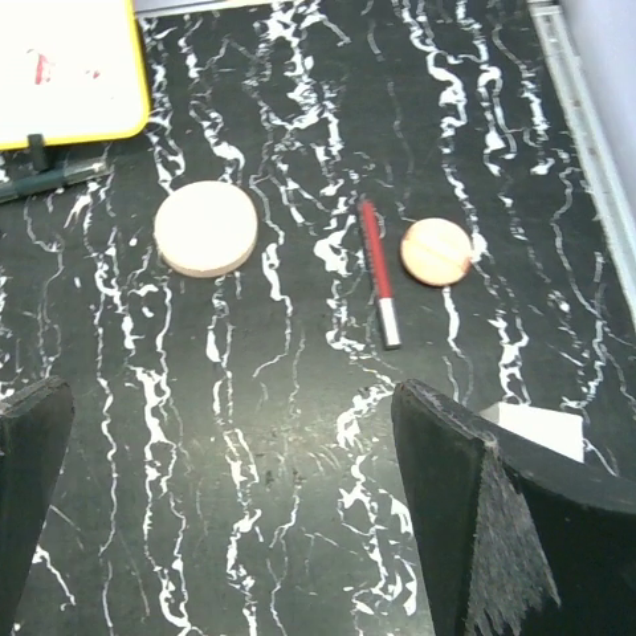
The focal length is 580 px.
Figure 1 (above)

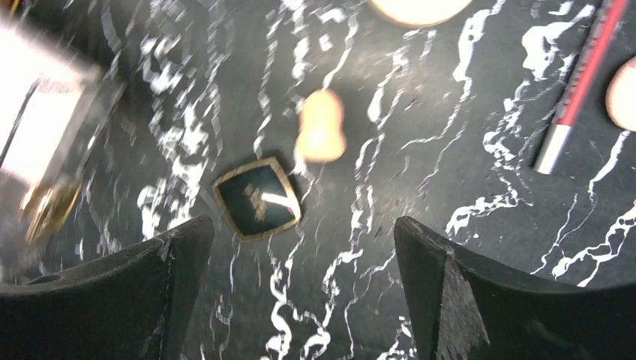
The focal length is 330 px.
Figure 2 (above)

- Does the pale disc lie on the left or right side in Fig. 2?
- Right
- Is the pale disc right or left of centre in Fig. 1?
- Left
